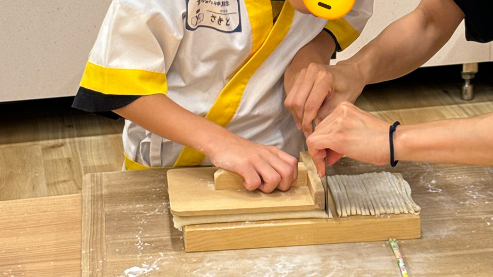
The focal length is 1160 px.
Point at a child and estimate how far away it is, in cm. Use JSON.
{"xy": [242, 11], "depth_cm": 184.5}
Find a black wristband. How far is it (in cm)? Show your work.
Position in the image: (392, 144)
Edges: (392, 166), (394, 121)
Size in pixels = sqrt((394 - 392)^2 + (166 - 121)^2) = 45 px
Physical size: about 6.4 cm
Distance from the camera = focal length * physical size / size in pixels = 1160 * 6.4 / 45 = 165.0 cm
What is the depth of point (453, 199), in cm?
175.1
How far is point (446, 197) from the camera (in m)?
1.76
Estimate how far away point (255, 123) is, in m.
1.93
